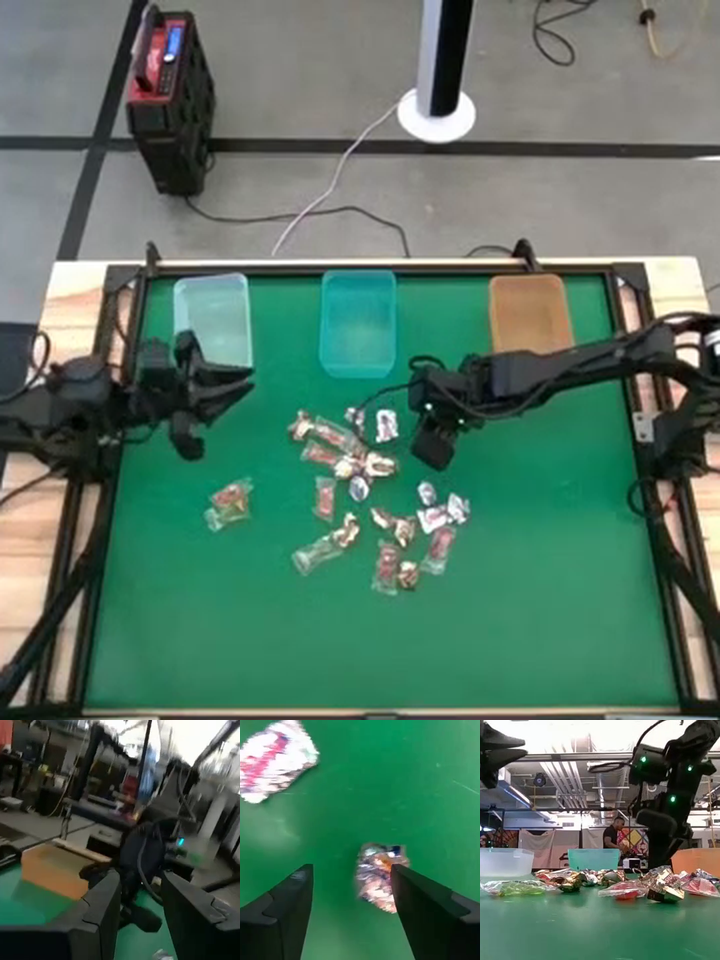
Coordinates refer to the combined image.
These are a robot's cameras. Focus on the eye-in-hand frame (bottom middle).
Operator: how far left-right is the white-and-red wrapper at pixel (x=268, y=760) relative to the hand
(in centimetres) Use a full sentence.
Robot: Compared with the fingertips, the white-and-red wrapper at pixel (x=268, y=760) sits off to the side by 4.9 centimetres left.
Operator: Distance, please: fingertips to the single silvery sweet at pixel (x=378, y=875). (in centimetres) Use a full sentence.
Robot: Measured at the fingertips, my distance to the single silvery sweet at pixel (x=378, y=875) is 2.1 centimetres.
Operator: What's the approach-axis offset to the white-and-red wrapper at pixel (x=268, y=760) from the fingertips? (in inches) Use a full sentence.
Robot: The along-axis distance from the fingertips to the white-and-red wrapper at pixel (x=268, y=760) works out to 1.4 inches.
